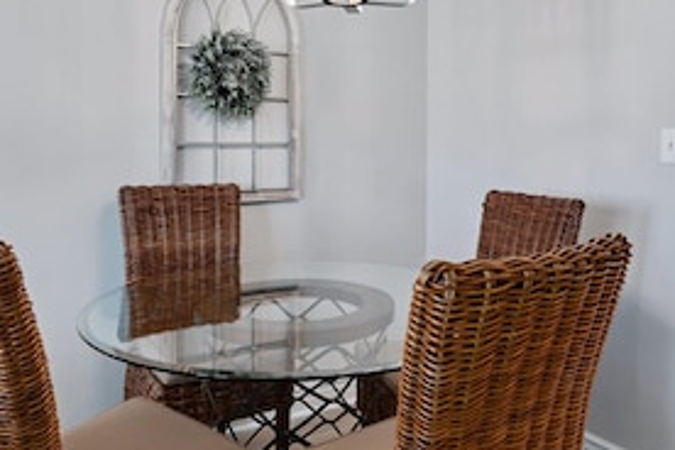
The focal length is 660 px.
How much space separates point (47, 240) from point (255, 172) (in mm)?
848

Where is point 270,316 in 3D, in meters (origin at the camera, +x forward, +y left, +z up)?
(1.92, 0.19, -0.25)

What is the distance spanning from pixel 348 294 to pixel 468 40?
1.50m

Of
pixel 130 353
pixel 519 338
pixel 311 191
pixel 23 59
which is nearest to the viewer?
pixel 519 338

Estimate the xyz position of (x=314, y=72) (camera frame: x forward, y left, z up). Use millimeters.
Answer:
(2898, 103, 703)

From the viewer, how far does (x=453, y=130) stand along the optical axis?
3158mm

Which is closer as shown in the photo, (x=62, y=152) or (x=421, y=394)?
(x=421, y=394)

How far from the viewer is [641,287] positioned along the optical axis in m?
2.35

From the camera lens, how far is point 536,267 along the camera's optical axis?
36.8 inches

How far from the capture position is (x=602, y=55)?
7.82 ft

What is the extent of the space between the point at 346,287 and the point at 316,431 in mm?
729

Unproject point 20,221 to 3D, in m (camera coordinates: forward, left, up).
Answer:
(2.37, 1.13, 0.03)

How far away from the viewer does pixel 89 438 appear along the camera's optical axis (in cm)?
162

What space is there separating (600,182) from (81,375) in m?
2.07

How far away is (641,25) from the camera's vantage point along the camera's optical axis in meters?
2.23

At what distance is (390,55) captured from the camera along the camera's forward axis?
3110 millimetres

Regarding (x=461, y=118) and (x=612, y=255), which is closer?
(x=612, y=255)

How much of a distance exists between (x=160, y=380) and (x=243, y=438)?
708mm

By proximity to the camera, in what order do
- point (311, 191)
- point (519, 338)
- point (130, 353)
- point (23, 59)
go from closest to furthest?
point (519, 338) → point (130, 353) → point (23, 59) → point (311, 191)

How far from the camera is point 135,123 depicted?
2541 millimetres

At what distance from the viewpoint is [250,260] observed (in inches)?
111

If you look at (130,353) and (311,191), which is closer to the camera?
(130,353)

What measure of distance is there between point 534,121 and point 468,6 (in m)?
0.69
